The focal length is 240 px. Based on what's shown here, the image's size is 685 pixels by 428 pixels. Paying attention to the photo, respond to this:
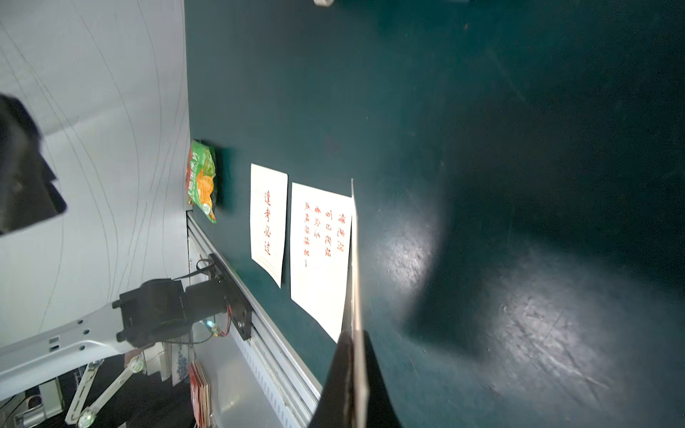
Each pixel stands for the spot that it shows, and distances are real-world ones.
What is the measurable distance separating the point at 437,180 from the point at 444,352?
112 millimetres

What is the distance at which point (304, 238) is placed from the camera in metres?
0.274

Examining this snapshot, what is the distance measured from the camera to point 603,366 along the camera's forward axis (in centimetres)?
11.3

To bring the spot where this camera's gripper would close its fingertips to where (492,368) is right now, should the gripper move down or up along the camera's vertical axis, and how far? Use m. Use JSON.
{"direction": "down", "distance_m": 0.039}

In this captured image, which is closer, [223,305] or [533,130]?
[533,130]

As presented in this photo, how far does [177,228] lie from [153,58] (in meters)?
0.386

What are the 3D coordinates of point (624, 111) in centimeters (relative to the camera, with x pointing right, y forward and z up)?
(11.8, 10.2, 4.0)

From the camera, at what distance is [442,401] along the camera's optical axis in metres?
0.172

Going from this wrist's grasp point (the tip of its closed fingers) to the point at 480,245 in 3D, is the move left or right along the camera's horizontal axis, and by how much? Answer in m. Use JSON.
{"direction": "right", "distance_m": 0.080}

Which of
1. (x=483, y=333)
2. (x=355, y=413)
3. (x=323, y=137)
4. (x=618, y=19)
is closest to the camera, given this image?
(x=355, y=413)

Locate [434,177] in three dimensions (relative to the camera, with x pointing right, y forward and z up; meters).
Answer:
(0.059, 0.162, 0.021)

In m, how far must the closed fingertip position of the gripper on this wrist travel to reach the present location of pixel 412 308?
0.102

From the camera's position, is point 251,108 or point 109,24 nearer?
point 251,108

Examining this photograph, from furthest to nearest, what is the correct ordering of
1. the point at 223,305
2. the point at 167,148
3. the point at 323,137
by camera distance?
the point at 167,148 > the point at 223,305 > the point at 323,137

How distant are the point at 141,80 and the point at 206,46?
0.201 meters

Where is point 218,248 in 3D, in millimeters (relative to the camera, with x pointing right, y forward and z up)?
(-262, 492, -72)

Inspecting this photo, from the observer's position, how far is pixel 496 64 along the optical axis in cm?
13.2

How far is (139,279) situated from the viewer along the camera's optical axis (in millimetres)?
655

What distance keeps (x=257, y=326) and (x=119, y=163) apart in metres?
0.480

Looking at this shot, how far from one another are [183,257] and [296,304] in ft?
1.931

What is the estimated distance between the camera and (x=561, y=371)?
0.125m

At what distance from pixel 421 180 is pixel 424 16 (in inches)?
3.91

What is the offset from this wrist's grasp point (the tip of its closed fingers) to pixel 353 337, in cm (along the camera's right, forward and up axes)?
(0.2, -0.6, 0.7)

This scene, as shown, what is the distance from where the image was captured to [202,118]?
0.484 m

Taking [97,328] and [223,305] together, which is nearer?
[97,328]

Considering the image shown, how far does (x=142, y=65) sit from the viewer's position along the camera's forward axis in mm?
506

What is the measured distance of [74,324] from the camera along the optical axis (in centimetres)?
32.5
